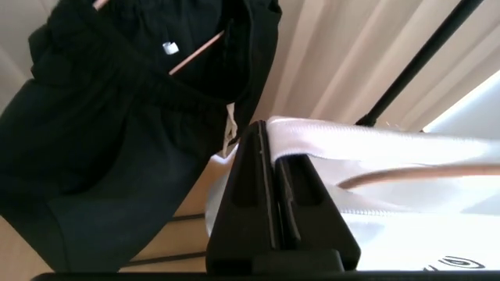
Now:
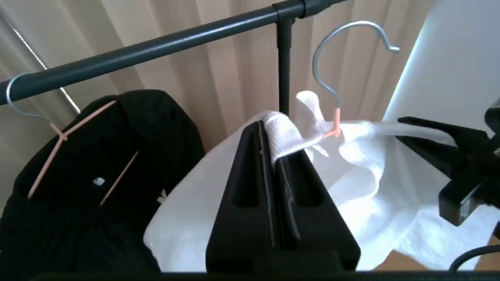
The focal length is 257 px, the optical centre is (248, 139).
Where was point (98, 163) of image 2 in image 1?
[178, 24]
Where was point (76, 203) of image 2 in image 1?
[145, 59]
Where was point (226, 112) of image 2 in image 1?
[300, 45]
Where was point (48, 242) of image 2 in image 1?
[96, 96]
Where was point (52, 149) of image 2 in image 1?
out of view
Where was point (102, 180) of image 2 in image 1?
[175, 49]
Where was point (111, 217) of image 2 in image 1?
[176, 100]
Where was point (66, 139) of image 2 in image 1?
out of view
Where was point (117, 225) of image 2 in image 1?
[178, 114]
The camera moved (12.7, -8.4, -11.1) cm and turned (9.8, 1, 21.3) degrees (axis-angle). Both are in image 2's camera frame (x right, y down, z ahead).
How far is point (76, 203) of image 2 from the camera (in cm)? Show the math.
In image 1: (145, 59)
Lens distortion: small
Without the rotation = (145, 59) rotated by (-9.8, -1, -21.3) degrees = (129, 146)
Shift in y = 146 - 203 = -57 px
Pixels from centre = 146 - 139 = 7 px
Depth = (focal length * move down - pixels from centre * move ahead) / shift = (257 * (-8.4) - 7 * (-11.1)) / (-57) = (-2158.8 - (-77.7)) / (-57) = -2081.1 / (-57) = 36.5 cm
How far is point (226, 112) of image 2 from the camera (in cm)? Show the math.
In image 1: (300, 45)
Lens distortion: small
Without the rotation = (300, 45) rotated by (-9.8, -1, -21.3) degrees = (265, 81)
Shift in x = 265 - 226 = 39 px
Pixels from centre = 265 - 248 = 17 px
Depth = (focal length * move right - pixels from centre * move ahead) / shift = (257 * 12.7 - 17 * (-11.1)) / 39 = (3263.9 - (-188.7)) / 39 = 3452.6 / 39 = 88.5 cm
